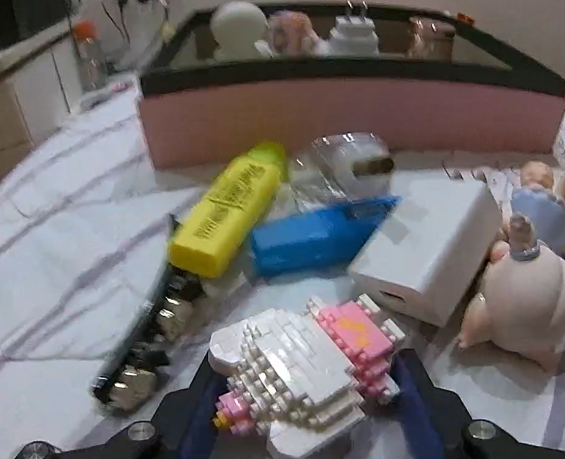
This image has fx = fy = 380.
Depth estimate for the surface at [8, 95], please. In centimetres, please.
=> around 73.9 cm
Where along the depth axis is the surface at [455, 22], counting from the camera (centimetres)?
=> around 32.9 cm
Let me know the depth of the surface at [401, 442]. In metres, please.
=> around 0.094 m
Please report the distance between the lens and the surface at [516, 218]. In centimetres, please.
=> around 10.5 cm
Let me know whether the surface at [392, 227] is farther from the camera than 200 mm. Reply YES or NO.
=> NO
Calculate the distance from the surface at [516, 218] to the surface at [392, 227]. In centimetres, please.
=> around 4.5 cm
